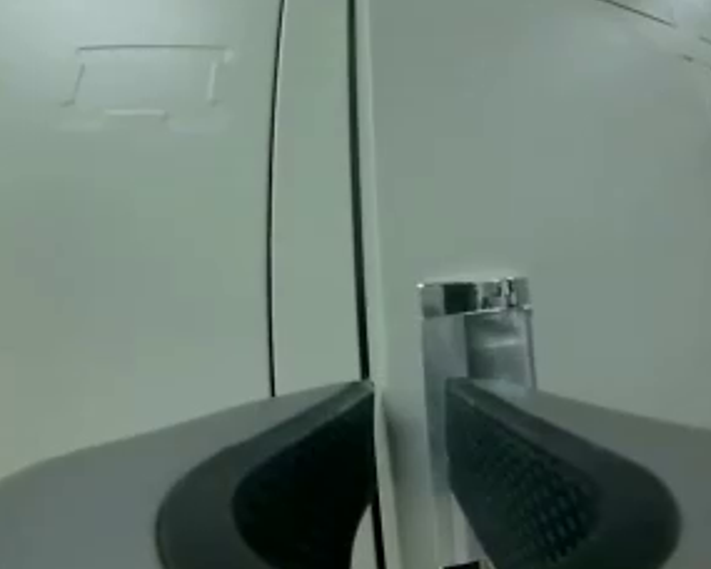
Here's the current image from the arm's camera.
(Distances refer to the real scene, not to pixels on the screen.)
* **Euclidean distance pixel (303, 61) to pixel (527, 126):** 10.6 cm
* **camera depth of pixel (527, 126):** 15.2 cm
* **depth to pixel (654, 295):** 15.6 cm
